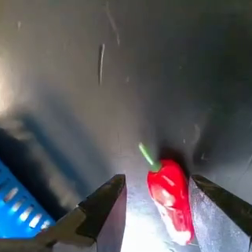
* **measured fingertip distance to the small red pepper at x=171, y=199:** 0.7 cm
